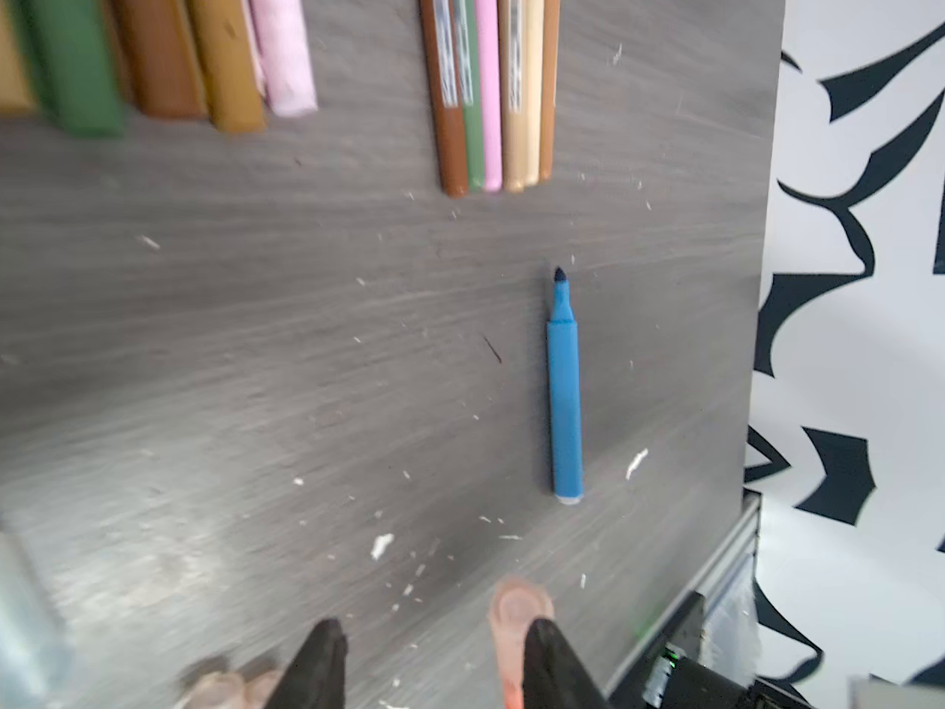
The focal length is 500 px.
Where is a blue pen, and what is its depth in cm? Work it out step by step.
Location: (564, 393)
Endpoints: (559, 267), (568, 501)
Size in the image = sqrt((568 - 559)**2 + (501 - 267)**2) = 234 px
Physical size ~ 12.1 cm
Depth = focal length * physical size / size in the image = 500 * 12.1 / 234 = 25.9 cm
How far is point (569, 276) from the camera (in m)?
0.277
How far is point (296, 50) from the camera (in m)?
0.143
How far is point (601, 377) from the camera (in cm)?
31.6
